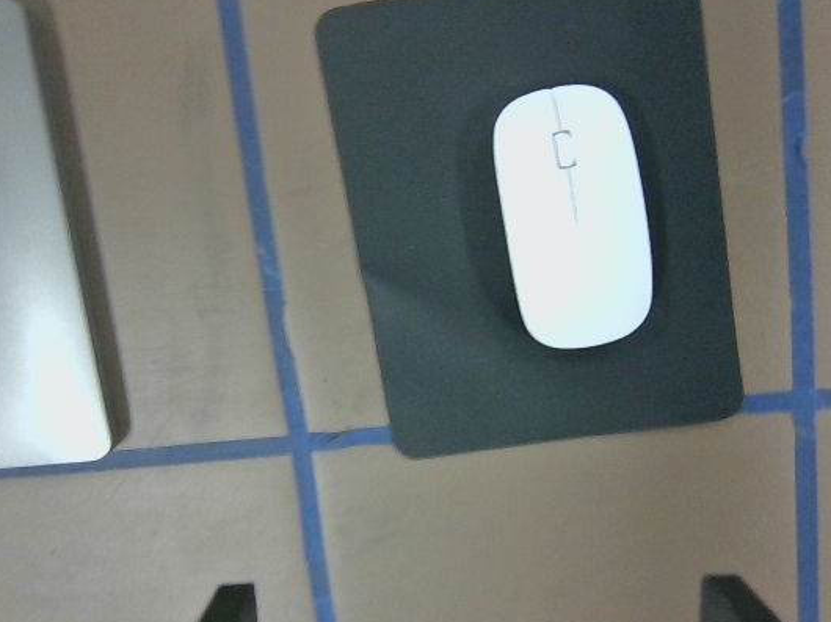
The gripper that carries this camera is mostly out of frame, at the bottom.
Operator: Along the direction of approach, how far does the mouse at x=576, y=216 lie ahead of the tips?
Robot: 0.146m
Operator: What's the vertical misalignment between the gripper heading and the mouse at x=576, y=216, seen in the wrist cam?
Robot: 0.091m up
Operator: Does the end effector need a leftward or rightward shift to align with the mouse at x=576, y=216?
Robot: right
